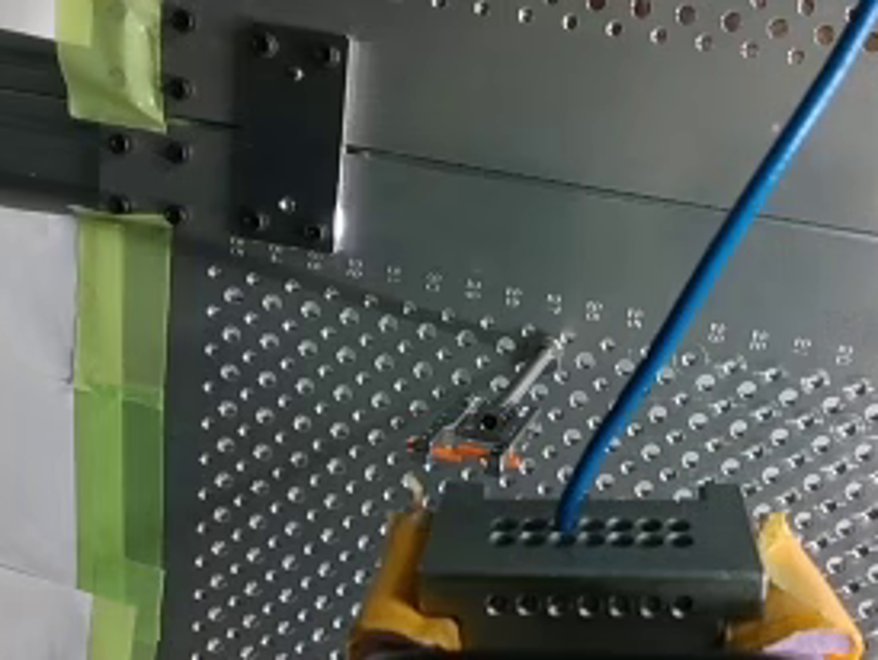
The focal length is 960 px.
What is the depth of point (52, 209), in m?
0.49
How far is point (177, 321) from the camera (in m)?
0.49
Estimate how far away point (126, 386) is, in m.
0.51
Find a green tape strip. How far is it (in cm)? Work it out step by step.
Location: (113, 104)
Endpoints: (62, 65), (158, 65)
Size in the image = 158 - 62 = 96 px
Actual size ≈ 4.7 cm
Depth = focal length * actual size / size in the image = 960 * 4.7 / 96 = 47.0 cm
